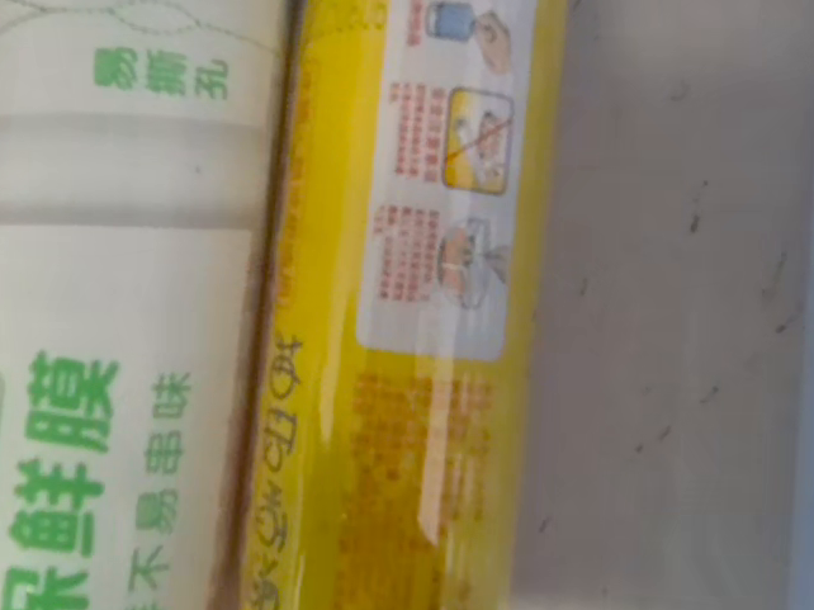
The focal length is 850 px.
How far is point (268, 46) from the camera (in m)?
0.121
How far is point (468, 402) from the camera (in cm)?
11.0
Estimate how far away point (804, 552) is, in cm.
13.6
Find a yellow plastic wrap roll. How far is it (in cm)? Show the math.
Position in the image: (386, 459)
Edges: (271, 278), (534, 304)
Apparent span = √((534 − 271)² + (304 − 278)²) = 264 px
True span ≈ 3.6 cm
Distance from the camera = focal length × true span / apparent span = 850 × 3.6 / 264 = 11.6 cm
